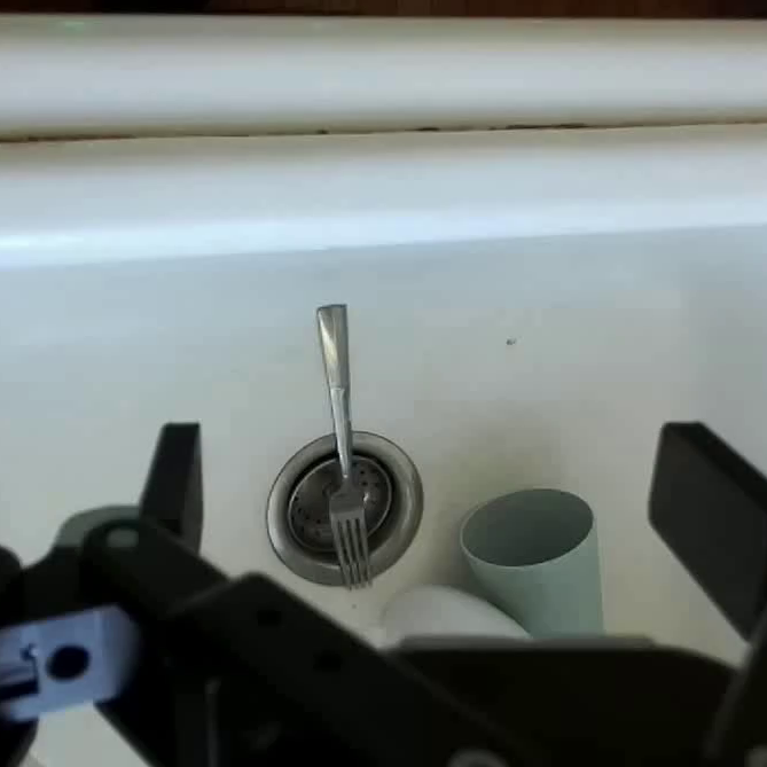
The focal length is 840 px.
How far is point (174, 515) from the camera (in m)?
0.125
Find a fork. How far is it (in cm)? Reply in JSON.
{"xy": [339, 400], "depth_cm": 56.9}
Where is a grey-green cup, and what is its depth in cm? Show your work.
Pixel: (541, 582)
Edges: (470, 568), (599, 559)
Apparent size = √((599 − 470)² + (568 − 559)²) = 129 px
Actual size ≈ 8.1 cm
Distance from the camera = focal length × actual size / apparent size = 840 × 8.1 / 129 = 52.7 cm
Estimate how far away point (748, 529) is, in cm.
13.0
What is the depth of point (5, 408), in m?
0.506
